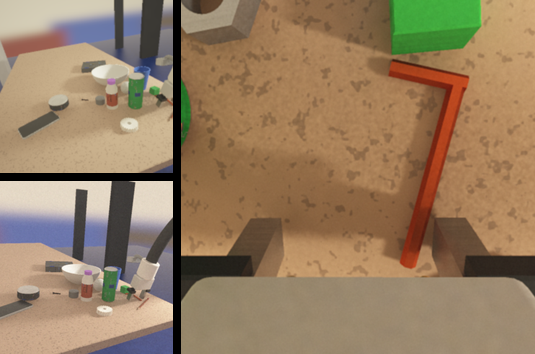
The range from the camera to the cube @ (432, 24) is 0.114 meters.
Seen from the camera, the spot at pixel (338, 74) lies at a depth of 0.146 meters.
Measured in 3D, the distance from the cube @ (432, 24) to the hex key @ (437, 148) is 0.047 meters.
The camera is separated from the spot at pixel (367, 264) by 0.154 meters.
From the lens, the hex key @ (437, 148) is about 0.140 meters away.
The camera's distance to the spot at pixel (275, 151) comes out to 0.152 meters.
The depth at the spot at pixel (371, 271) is 0.154 meters.
